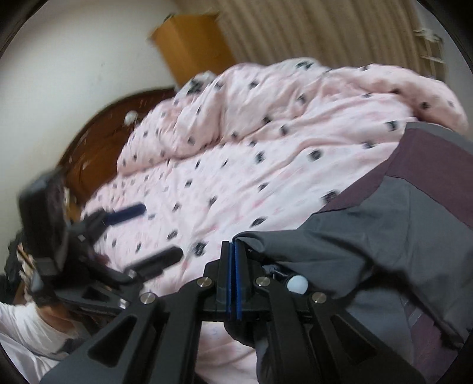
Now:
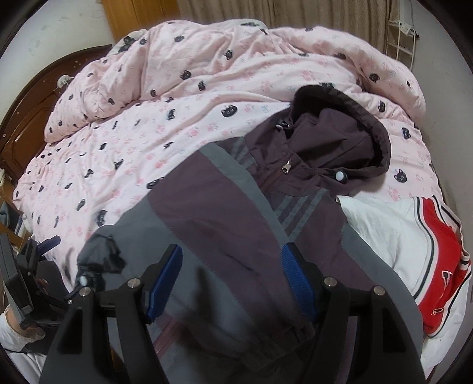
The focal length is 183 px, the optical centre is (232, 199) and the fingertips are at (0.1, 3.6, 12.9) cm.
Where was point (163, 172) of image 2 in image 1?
[264, 211]
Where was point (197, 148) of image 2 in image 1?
[292, 189]
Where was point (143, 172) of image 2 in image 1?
[242, 210]
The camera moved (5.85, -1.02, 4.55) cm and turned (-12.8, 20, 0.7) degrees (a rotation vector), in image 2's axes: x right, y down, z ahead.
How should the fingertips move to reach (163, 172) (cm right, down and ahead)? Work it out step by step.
Same point in image 1: (264, 211)
Lens distortion: too large to triangulate
Depth ≈ 30.3 cm
Right of the camera ≈ -12.1 cm
Down from the camera ≈ -4.7 cm
From the fingertips = (right, down, depth) − fingertips = (-12.1, -4.7, 30.3) − (0.1, 3.6, 12.9) = (-12.2, -8.3, 17.4) cm
Is that point where the fingertips would close? no
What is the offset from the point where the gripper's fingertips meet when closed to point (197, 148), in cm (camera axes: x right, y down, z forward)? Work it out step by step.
Same point in image 1: (292, 189)
Lens distortion: too large to triangulate
Depth ≈ 32.0 cm
Right of the camera ≈ -6.3 cm
Down from the camera ≈ -9.3 cm
From the fingertips = (right, down, depth) − fingertips = (-6.3, -9.3, 32.0) − (0.1, 3.6, 12.9) = (-6.4, -12.9, 19.1) cm
Is that point where the fingertips would close? no
